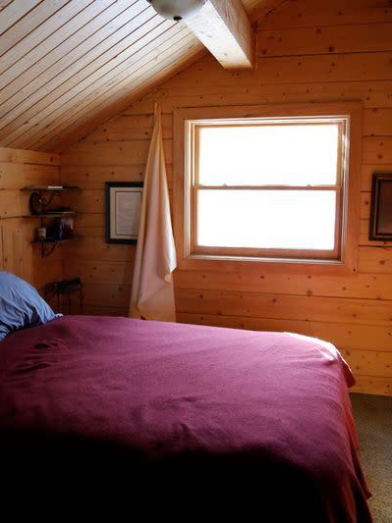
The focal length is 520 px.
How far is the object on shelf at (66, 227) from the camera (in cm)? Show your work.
Endpoints: (66, 216), (65, 240)
Physical size ≈ 17.6 cm
Size in the image = sqrt((66 - 65)^2 + (240 - 216)^2) = 24 px
Depth = focal length * physical size / size in the image = 520 * 17.6 / 24 = 381.3 cm
